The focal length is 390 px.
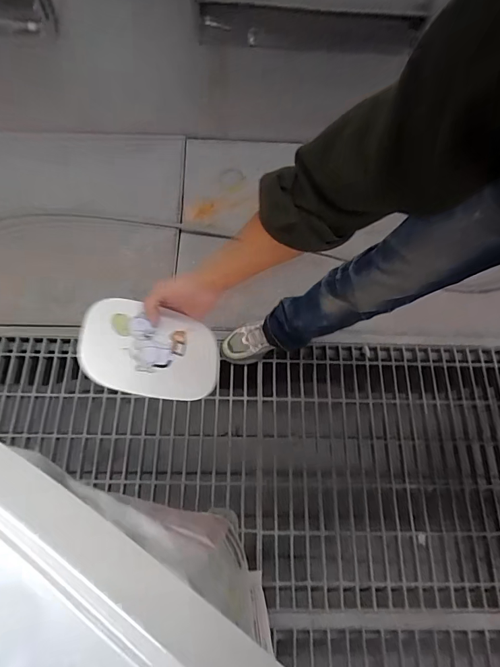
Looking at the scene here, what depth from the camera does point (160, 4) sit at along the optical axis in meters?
1.001

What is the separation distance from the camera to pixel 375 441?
1106 mm

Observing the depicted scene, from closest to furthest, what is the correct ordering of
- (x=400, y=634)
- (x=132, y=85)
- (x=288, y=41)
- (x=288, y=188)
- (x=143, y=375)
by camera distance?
(x=288, y=188)
(x=143, y=375)
(x=400, y=634)
(x=288, y=41)
(x=132, y=85)

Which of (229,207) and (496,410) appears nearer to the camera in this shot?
(496,410)

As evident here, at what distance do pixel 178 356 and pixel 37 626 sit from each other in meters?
0.330

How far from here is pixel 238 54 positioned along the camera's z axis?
1.132 metres

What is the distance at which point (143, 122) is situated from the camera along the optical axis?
1.323 m

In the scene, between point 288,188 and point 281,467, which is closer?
point 288,188

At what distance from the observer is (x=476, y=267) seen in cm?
65.8

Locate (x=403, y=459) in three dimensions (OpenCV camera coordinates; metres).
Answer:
(0.425, 0.348, 1.089)

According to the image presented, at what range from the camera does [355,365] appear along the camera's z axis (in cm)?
115.9

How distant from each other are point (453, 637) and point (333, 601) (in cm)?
29.2

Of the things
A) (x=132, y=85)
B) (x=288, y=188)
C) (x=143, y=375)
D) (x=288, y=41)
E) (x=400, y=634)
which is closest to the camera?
(x=288, y=188)

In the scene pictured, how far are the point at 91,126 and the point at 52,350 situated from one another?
793 millimetres

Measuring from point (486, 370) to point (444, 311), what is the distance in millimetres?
209

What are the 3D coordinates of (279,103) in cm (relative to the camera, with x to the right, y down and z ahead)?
(9.4, -73.8, 126.7)

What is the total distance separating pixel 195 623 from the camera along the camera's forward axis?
0.429 m

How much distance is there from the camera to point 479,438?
1.083 m

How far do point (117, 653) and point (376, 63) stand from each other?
4.645ft

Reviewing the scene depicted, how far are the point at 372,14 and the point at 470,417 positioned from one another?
1101mm

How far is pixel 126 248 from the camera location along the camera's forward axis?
1210 millimetres

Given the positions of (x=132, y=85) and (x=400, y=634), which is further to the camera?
(x=132, y=85)

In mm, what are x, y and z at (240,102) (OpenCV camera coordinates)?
(-29, -745, 1275)
